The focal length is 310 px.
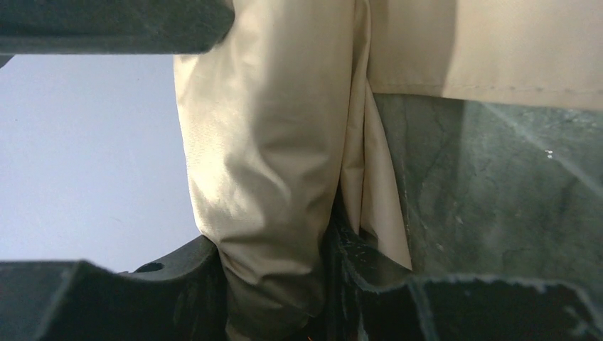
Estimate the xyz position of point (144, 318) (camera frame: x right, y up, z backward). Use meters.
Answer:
(-0.025, -0.023, -0.049)

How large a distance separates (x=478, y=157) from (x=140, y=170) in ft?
1.94

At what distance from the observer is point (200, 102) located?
87 mm

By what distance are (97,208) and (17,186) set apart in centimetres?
11.5

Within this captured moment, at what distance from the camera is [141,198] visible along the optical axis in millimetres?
584

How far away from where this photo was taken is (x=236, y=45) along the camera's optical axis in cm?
7.7

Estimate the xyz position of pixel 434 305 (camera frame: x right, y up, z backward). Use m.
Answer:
(0.014, -0.014, -0.032)

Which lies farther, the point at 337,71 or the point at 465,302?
the point at 337,71

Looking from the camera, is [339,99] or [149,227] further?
[149,227]

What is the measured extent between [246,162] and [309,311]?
0.192 ft

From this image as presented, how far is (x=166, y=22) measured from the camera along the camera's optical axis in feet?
0.23

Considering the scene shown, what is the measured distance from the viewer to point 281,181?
85mm

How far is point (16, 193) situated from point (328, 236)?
0.60 metres

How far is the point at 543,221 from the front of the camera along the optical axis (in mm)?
61

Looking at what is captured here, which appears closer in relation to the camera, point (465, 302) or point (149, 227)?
point (465, 302)

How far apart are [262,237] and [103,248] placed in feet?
2.09

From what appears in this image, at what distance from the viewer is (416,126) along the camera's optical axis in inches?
3.47

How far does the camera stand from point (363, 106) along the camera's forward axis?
9.7 centimetres

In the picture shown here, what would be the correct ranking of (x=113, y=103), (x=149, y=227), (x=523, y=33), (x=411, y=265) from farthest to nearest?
(x=149, y=227) > (x=113, y=103) > (x=411, y=265) > (x=523, y=33)

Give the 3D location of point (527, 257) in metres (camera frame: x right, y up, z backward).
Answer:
(0.049, -0.019, -0.066)

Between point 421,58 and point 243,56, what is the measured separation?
4.6cm

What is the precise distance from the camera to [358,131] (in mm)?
98

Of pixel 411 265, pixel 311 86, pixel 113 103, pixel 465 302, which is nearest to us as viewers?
pixel 465 302
